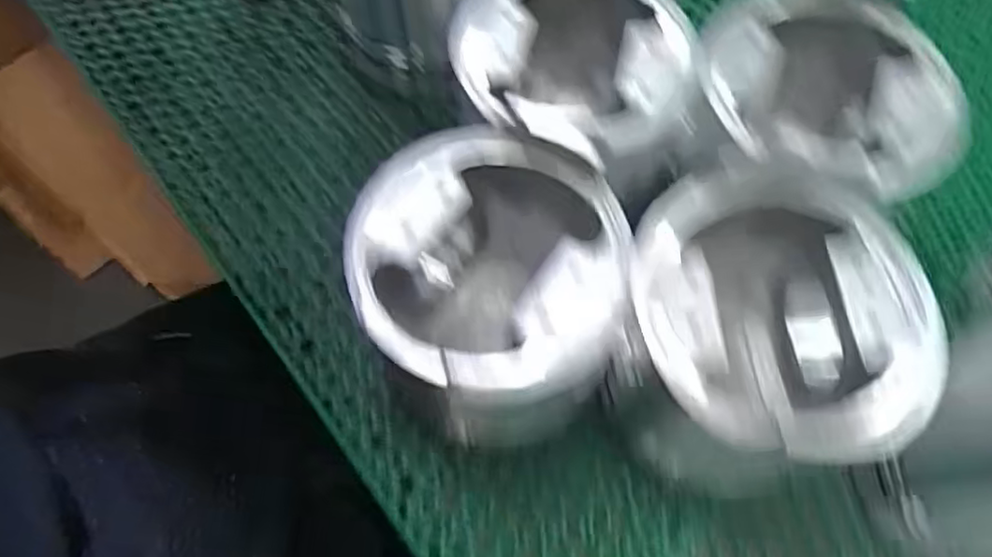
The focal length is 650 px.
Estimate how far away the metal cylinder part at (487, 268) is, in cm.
26.6
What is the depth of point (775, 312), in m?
0.212
